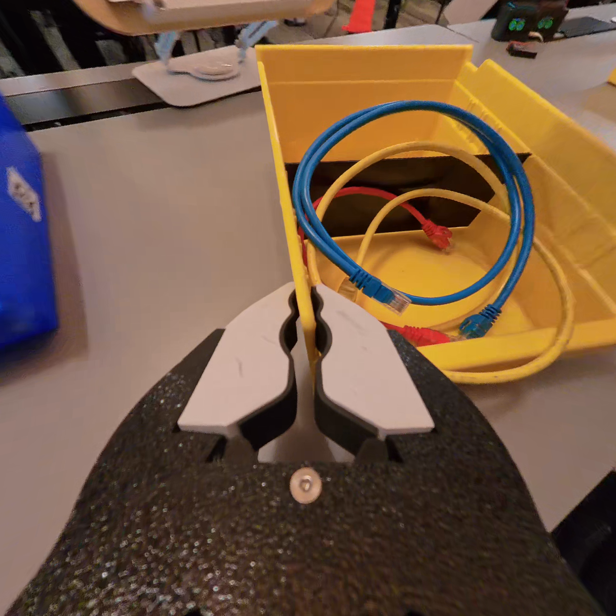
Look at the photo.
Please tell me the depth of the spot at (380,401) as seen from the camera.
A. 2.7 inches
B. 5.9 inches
A
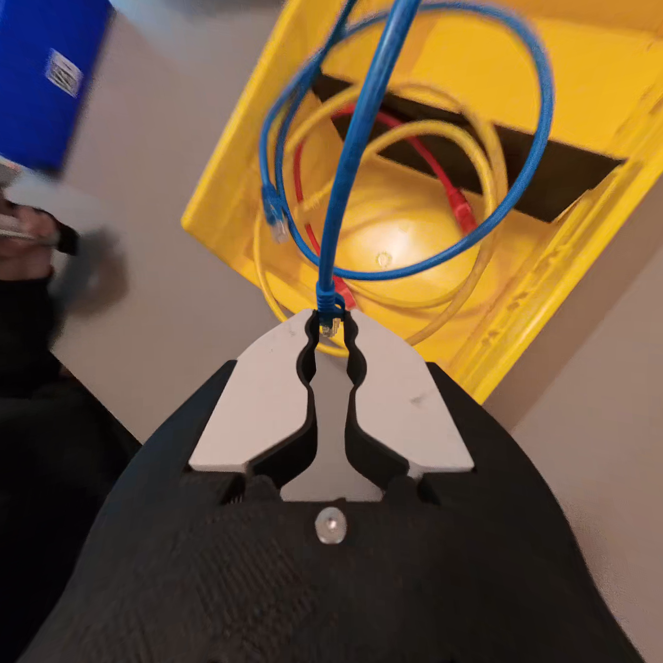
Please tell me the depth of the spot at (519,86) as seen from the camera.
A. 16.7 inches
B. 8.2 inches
B
